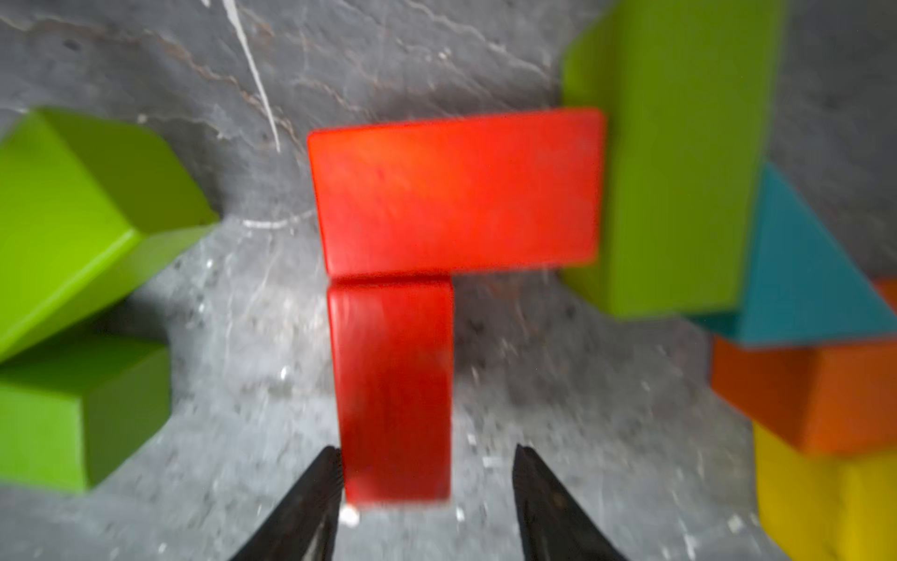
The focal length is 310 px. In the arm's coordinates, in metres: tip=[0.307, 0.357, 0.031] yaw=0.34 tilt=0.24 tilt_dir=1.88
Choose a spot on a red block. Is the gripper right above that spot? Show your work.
Red block: at (459, 195)
Where the gripper would land: (437, 460)
Error right in the picture: about 0.003 m
Error up in the picture: about 0.072 m
Picture right, in the arm's axes = (cos(yaw), sin(yaw)) = (cos(0.34), sin(0.34)) = (0.943, 0.333)
Picture up, in the arm's axes = (-sin(yaw), cos(yaw)) = (-0.333, 0.943)
Move = error right * picture right + error up * picture up = 0.003 * (0.943, 0.333) + 0.072 * (-0.333, 0.943) = (-0.021, 0.069) m
New position = tip + move = (0.307, 0.357) + (-0.021, 0.069) = (0.286, 0.426) m
Length of the move = sqrt((-0.021)^2 + 0.069^2) = 0.072 m
Lined up (within 0.02 m)? 0.072 >= 0.02, so no
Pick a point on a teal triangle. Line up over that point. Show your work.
Teal triangle: at (799, 305)
Where the gripper would land: (437, 460)
Error right in the picture: about 0.080 m
Error up in the picture: about 0.051 m
Picture right, in the arm's axes = (cos(yaw), sin(yaw)) = (cos(0.34), sin(0.34)) = (0.943, 0.333)
Picture up, in the arm's axes = (-sin(yaw), cos(yaw)) = (-0.333, 0.943)
Move = error right * picture right + error up * picture up = 0.080 * (0.943, 0.333) + 0.051 * (-0.333, 0.943) = (0.058, 0.075) m
New position = tip + move = (0.307, 0.357) + (0.058, 0.075) = (0.365, 0.432) m
Length of the move = sqrt(0.058^2 + 0.075^2) = 0.095 m
Lined up before moving (within 0.02 m)? 0.095 >= 0.02, so no
